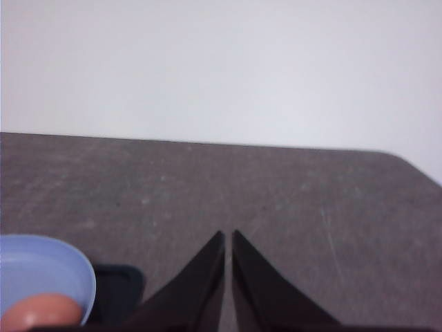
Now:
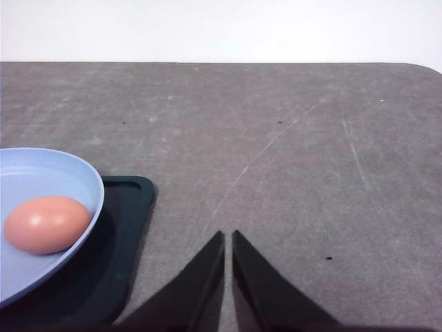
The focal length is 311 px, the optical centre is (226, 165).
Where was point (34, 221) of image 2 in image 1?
[28, 320]
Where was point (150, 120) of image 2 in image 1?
[143, 202]
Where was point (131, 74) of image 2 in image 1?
[128, 152]
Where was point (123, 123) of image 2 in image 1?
[117, 205]
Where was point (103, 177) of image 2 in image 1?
[95, 265]
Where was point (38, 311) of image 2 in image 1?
out of view
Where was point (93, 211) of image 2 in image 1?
[85, 304]
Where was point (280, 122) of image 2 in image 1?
[264, 208]
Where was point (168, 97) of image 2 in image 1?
[161, 178]
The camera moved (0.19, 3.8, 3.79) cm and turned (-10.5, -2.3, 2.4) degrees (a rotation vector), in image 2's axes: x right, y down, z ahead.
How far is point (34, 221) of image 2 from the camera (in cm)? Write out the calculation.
Match in image 1: (28, 320)
Lens distortion: small
With the camera's turn undone = (28, 320) rotated by (10.5, 2.3, -2.4) degrees = (63, 258)
Shift in y = 258 - 221 = 37 px
Pixels from centre = 258 - 165 = 93 px
Depth = (focal length * move down - pixels from centre * move ahead) / shift = (311 * 3.8 - 93 * 3.79) / 37 = (1181.8 - 352.47) / 37 = 829.33 / 37 = 22.4 cm
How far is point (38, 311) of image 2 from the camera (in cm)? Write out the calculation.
Match in image 1: out of view, so can't triangulate
Estimated depth: about 21.4 cm
